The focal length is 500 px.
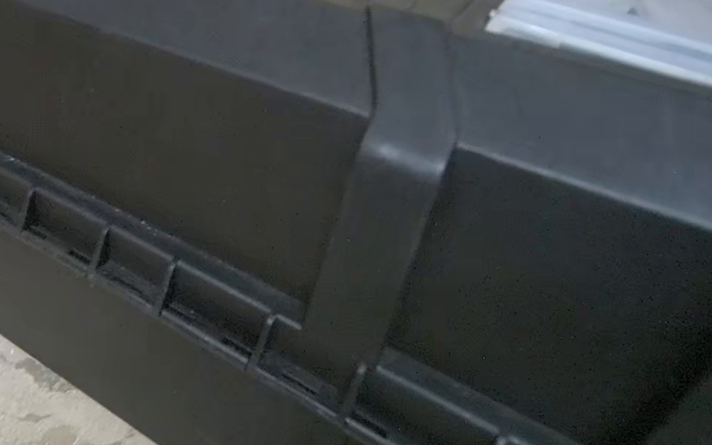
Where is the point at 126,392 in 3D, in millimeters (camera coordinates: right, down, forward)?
(-96, 67, 193)

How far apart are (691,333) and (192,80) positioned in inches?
4.43

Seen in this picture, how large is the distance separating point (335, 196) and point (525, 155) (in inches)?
1.53

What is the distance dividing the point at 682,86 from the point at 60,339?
21.4cm

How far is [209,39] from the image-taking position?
0.12 metres

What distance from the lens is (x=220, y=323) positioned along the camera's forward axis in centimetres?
14.4

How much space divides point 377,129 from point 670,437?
0.260ft

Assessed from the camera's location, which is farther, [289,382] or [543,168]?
[289,382]

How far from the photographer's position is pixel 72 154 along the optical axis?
0.14 metres

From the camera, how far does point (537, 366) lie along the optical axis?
12.3cm

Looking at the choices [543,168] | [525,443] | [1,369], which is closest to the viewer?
[543,168]

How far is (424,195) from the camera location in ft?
0.36

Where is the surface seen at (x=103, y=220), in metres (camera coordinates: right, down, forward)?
(-0.079, -0.001, 0.143)

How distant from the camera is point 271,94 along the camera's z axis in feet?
0.38

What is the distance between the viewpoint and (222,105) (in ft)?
0.40

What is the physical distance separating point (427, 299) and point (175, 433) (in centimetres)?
13.1

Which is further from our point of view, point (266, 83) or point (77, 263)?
point (77, 263)

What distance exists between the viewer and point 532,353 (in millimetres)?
122

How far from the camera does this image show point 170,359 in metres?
0.17

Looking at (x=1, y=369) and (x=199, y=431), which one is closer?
(x=199, y=431)

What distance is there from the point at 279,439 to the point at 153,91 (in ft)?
0.36

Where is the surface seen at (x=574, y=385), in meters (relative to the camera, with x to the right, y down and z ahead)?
(0.043, 0.032, 0.122)

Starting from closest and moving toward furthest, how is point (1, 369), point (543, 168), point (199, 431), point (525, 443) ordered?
point (543, 168) < point (525, 443) < point (199, 431) < point (1, 369)
